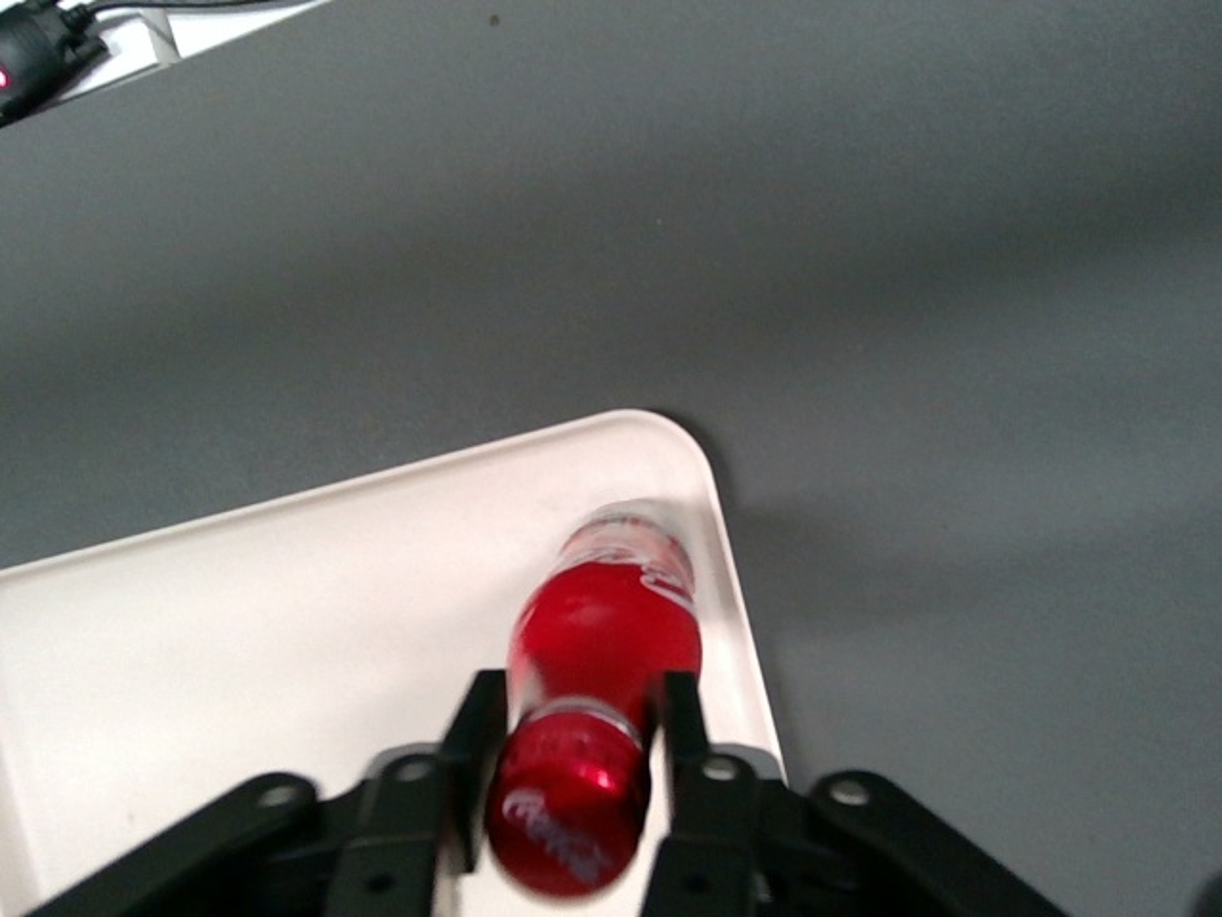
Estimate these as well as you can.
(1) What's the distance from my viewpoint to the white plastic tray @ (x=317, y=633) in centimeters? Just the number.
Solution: 32.0
